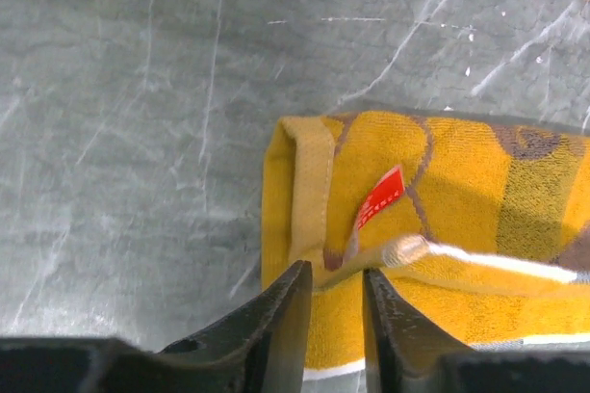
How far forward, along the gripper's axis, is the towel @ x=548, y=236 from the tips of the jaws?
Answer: 0.06 meters
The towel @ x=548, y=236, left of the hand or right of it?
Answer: right
